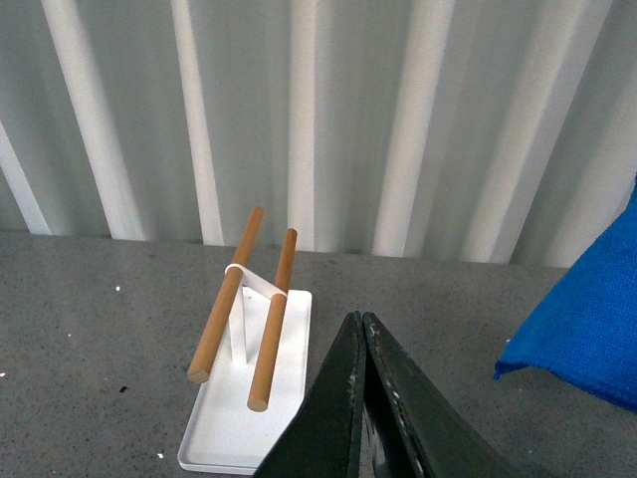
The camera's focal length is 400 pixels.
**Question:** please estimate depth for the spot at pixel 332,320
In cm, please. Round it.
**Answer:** The camera is 52cm from the spot at pixel 332,320.

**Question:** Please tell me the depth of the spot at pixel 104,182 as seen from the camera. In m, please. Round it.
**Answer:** 0.61m.

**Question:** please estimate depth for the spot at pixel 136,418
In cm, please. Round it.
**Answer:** Close to 39cm.

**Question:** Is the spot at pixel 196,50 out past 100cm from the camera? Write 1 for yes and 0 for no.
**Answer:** 0

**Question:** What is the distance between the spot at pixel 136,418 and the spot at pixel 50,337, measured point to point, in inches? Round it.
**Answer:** approx 7in

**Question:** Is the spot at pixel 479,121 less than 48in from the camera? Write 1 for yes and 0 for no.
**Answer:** 1

